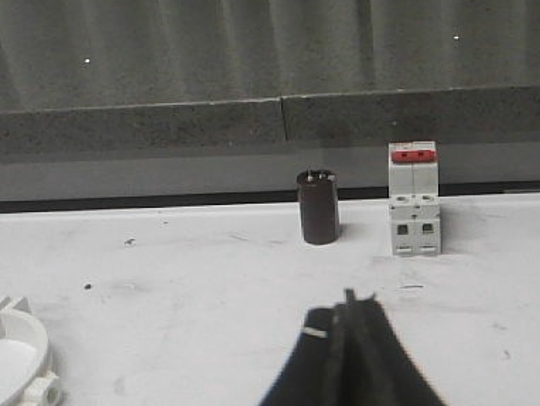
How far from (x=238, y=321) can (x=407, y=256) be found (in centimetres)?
13.2

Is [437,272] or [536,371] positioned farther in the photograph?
[437,272]

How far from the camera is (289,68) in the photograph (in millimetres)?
641

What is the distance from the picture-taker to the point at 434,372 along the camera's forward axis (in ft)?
1.274

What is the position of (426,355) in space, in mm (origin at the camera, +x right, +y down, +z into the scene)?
(90, 88, 401)

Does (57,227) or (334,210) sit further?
(57,227)

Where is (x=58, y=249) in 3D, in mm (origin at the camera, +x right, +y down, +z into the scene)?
(-168, 37, 582)

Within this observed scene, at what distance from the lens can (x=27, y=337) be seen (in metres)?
0.471

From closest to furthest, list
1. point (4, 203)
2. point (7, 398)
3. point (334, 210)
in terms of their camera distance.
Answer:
point (7, 398) < point (334, 210) < point (4, 203)

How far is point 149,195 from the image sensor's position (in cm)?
63.8

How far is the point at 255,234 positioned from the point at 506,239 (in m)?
0.195

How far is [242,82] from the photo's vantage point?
0.614m

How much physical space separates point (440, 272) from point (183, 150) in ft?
0.821

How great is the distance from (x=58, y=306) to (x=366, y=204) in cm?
24.9

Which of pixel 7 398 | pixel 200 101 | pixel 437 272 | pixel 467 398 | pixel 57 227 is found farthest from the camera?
pixel 57 227

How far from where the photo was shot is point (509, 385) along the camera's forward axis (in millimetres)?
371

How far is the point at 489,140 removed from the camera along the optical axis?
554 mm

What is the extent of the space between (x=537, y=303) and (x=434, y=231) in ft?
0.286

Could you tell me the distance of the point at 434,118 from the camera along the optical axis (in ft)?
1.791

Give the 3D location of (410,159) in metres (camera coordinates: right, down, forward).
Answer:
(0.099, -0.031, 0.483)

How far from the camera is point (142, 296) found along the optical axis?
504 mm

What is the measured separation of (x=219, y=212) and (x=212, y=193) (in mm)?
31

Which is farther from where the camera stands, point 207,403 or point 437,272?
point 437,272
